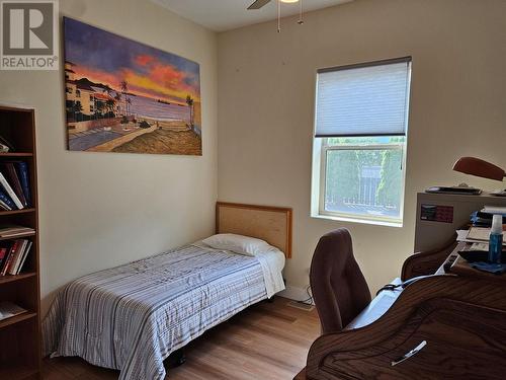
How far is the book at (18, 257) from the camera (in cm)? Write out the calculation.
Opposite edges: (22, 239), (14, 275)
Real size: about 22.3 cm
Size in the image = sqrt((22 - 14)^2 + (275 - 239)^2) = 37 px
Focal length: about 340 px
Distance = focal length * real size / size in the image = 340 * 22.3 / 37 = 204.9 cm
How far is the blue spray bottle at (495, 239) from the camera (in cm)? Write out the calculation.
Opposite edges: (498, 214), (494, 263)
Real size: about 12.5 cm
Size in the image = sqrt((498 - 494)^2 + (263 - 214)^2) = 49 px
Distance = focal length * real size / size in the image = 340 * 12.5 / 49 = 86.7 cm
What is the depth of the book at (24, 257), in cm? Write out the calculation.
Opposite edges: (31, 240), (18, 273)
Real size: about 22.0 cm
Size in the image = sqrt((31 - 18)^2 + (273 - 240)^2) = 35 px
Distance = focal length * real size / size in the image = 340 * 22.0 / 35 = 213.7 cm
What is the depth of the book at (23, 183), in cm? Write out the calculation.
Opposite edges: (21, 161), (28, 206)
Real size: about 27.9 cm
Size in the image = sqrt((28 - 21)^2 + (206 - 161)^2) = 46 px
Distance = focal length * real size / size in the image = 340 * 27.9 / 46 = 206.2 cm
